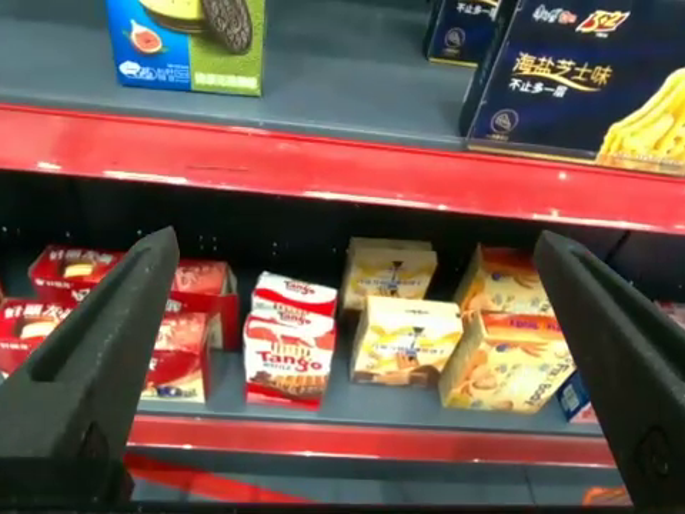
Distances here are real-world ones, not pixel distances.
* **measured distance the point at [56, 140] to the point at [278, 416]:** 18.4 inches.
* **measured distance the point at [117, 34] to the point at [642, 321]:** 12.6 inches.
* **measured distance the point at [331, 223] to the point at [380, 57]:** 13.1 inches.
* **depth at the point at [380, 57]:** 16.8 inches.
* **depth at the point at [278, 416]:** 25.1 inches.
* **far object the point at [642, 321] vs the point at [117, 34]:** The point at [117, 34].
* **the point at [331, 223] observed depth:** 28.6 inches.
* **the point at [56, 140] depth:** 11.3 inches.
